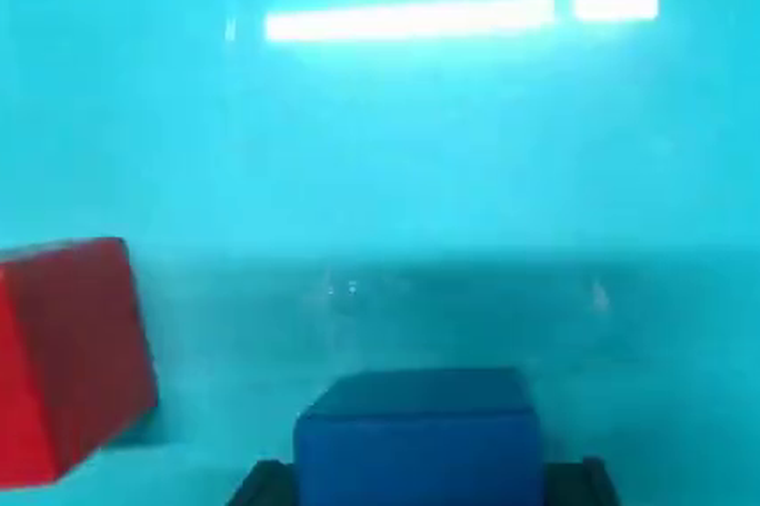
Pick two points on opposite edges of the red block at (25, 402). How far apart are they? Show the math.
Real size ≈ 5.0 cm
Endpoints: (9, 251), (34, 485)
Size in pixels = sqrt((34 - 9)^2 + (485 - 251)^2) = 235 px
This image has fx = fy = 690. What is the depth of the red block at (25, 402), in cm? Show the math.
Depth = focal length * real size / size in pixels = 690 * 5.0 / 235 = 14.7 cm
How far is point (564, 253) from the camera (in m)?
0.18
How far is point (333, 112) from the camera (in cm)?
17.9
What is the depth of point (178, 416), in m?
0.19
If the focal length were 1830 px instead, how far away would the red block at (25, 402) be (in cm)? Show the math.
Depth = focal length * real size / size in pixels = 1830 * 5.0 / 235 = 38.9 cm
